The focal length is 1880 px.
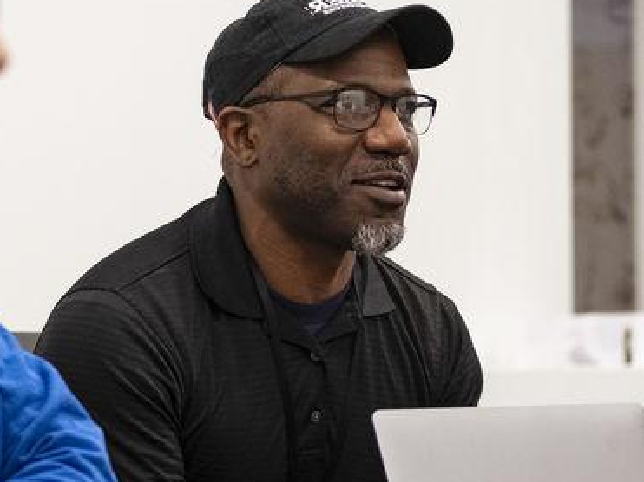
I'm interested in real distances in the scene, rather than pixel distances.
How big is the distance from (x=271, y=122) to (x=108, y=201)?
2.78ft

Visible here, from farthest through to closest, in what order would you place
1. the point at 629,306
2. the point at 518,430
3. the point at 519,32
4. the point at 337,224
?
the point at 629,306 → the point at 519,32 → the point at 337,224 → the point at 518,430

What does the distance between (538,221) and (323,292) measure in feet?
7.65

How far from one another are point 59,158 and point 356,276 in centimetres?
88

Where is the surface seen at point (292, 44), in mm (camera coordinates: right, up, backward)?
(-41, 273, -2612)

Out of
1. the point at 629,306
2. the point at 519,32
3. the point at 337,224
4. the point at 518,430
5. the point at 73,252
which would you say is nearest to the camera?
the point at 518,430

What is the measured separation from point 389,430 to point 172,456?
1.04 feet

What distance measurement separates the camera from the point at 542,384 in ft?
13.6

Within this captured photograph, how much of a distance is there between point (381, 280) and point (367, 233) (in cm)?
7

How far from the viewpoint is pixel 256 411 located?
2374 mm

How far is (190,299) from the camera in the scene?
2.42m

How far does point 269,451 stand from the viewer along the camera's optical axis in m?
2.36

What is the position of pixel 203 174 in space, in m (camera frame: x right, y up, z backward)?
(-0.23, 0.13, -3.66)

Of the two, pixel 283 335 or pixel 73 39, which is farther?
pixel 73 39

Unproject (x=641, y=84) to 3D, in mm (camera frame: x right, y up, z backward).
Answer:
(962, 473, -5663)

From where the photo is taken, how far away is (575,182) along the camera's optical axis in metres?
5.23

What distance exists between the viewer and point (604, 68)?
17.8 feet

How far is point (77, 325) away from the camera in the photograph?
7.70 ft

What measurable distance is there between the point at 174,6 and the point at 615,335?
149 cm

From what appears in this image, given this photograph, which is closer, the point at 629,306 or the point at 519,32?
the point at 519,32

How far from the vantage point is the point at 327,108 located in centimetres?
263

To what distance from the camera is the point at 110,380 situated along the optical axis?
229cm

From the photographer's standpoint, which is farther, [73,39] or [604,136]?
[604,136]
